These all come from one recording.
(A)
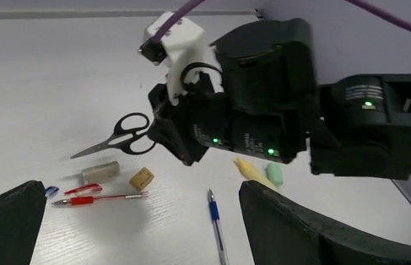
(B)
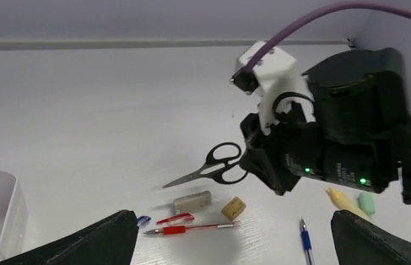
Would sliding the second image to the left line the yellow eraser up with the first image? yes
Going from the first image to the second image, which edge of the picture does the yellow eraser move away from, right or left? left
